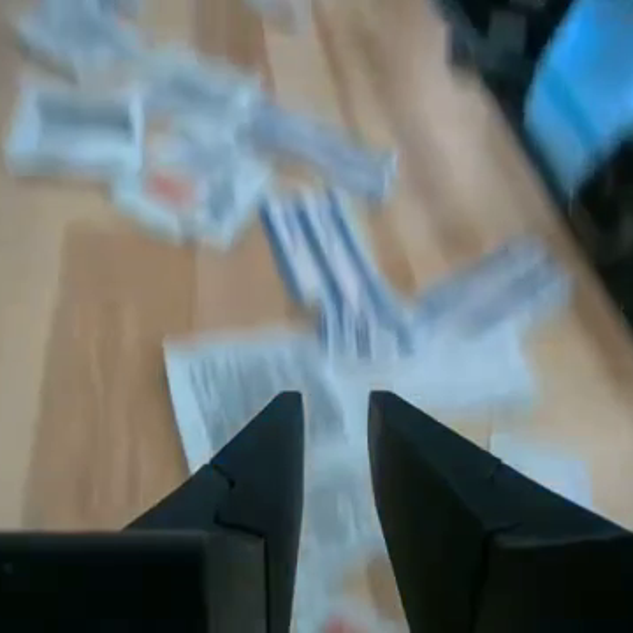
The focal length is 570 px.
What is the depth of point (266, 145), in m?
0.27
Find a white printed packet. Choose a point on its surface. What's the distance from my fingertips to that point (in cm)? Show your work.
Where the fingertips would meet: at (340, 421), depth ≈ 11.0 cm
White printed packet: at (78, 130), depth ≈ 24.0 cm
Forward = object depth − fingertip depth = 24.0 − 11.0 = 13.0 cm
Right of the fingertips ≈ -9.9 cm
Down from the fingertips ≈ -10.0 cm
Distance = √(forward² + right² + down²) = √(13.0² + (-9.9)² + (-10.0)²) = 19.2 cm
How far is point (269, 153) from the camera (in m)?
0.27
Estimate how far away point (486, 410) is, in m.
0.20
